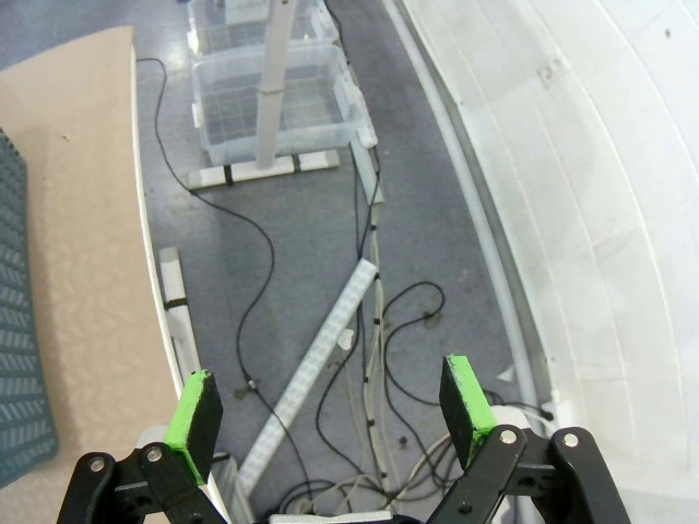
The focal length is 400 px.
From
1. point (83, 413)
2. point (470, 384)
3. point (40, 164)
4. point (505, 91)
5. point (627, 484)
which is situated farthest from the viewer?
point (505, 91)

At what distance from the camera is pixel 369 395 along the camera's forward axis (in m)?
1.177

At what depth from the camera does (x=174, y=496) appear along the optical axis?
0.246 feet

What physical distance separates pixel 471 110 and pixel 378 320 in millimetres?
844

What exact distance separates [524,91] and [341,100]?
2.082 ft

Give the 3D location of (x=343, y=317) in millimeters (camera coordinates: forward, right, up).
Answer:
(1198, -18, -133)

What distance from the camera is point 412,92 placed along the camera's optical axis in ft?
4.842

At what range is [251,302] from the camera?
3.829 ft

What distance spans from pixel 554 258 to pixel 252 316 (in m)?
0.947

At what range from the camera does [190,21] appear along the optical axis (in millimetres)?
1195

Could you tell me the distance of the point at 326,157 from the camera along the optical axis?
4.284ft

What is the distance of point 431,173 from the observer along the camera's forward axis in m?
1.402

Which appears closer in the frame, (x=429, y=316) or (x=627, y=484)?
(x=627, y=484)

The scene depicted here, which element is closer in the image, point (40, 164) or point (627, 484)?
point (40, 164)

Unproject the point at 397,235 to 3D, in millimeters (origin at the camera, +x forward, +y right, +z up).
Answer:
(1316, 158, 126)

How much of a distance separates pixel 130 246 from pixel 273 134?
850mm

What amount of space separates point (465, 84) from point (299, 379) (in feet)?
3.910

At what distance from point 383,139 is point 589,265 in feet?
2.725

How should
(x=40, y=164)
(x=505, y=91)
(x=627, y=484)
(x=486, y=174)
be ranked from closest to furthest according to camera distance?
(x=40, y=164), (x=627, y=484), (x=505, y=91), (x=486, y=174)

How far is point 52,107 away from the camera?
0.294 metres

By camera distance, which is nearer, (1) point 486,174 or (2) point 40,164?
(2) point 40,164

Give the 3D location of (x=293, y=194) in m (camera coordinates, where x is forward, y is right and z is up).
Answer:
(1.271, -0.183, 0.255)

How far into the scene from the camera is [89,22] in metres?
1.244
